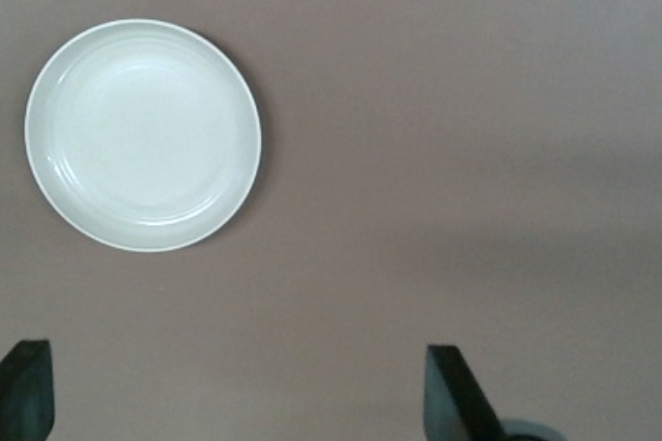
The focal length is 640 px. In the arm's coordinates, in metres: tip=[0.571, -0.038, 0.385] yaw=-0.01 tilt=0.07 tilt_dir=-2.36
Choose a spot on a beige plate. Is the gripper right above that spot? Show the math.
Beige plate: at (145, 137)
Going straight down, the gripper lands at: (293, 121)
Gap right in the image: about -0.129 m
Gap up in the image: about -0.013 m
Image right, in the arm's axes = (cos(yaw), sin(yaw)) = (cos(-0.01), sin(-0.01)) = (1.000, -0.010)
Image up, in the arm's axes = (-sin(yaw), cos(yaw)) = (0.010, 1.000)
Move = gap right * image right + gap up * image up = -0.129 * (1.000, -0.010) + (-0.013) * (0.010, 1.000) = (-0.129, -0.012) m
New position = tip + move = (0.571, -0.038) + (-0.129, -0.012) = (0.442, -0.050) m
Distance to move = sqrt((-0.129)^2 + (-0.012)^2) = 0.130 m
Lined up (within 0.02 m)? 0.130 >= 0.02, so no
